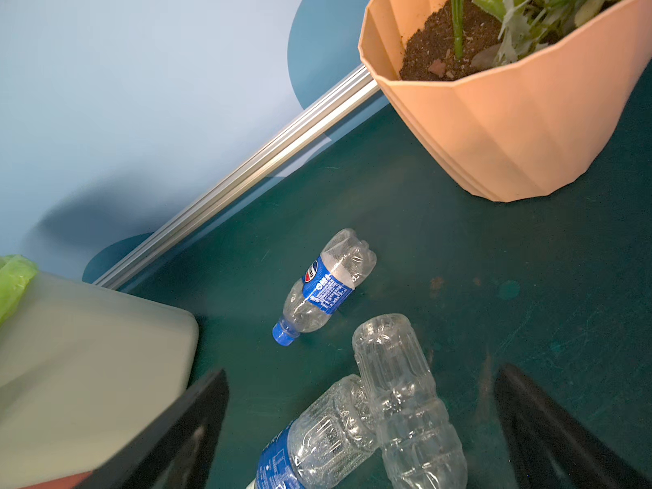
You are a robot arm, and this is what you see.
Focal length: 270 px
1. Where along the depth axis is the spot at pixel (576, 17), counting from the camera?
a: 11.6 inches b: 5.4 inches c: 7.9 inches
b: 5.4 inches
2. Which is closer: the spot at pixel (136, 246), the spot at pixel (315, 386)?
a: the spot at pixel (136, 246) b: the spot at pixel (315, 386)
b: the spot at pixel (315, 386)
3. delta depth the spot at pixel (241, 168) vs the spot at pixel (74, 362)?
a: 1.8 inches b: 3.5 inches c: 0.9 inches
b: 3.5 inches
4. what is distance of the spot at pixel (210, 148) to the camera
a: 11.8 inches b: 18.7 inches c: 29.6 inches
b: 18.7 inches
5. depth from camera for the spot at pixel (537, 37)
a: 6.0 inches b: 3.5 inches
a: 6.0 inches
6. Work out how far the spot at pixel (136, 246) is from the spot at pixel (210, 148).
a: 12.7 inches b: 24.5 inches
a: 12.7 inches
